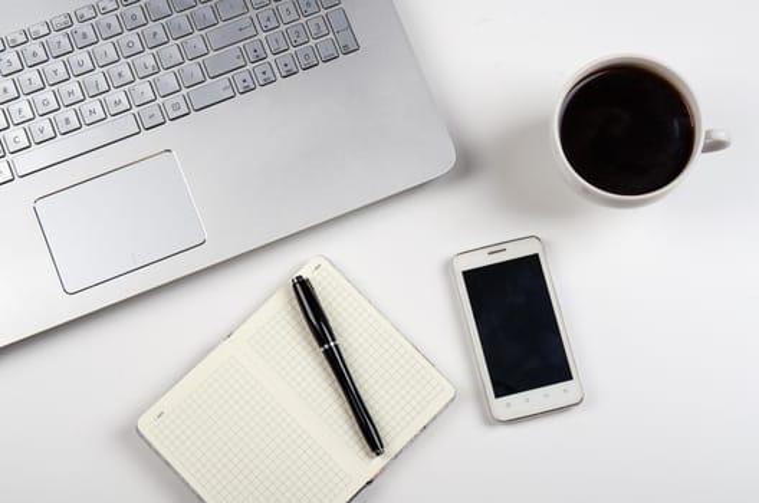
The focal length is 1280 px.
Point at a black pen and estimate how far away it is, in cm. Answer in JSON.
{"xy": [335, 360], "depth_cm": 89.5}
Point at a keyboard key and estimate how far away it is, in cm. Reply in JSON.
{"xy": [76, 144], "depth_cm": 88.8}
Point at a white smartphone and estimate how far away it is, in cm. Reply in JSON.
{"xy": [516, 329], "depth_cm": 91.0}
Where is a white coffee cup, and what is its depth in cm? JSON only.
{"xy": [696, 117], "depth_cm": 84.4}
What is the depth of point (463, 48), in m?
0.943
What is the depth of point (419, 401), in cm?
89.9
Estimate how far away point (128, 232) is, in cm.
89.4
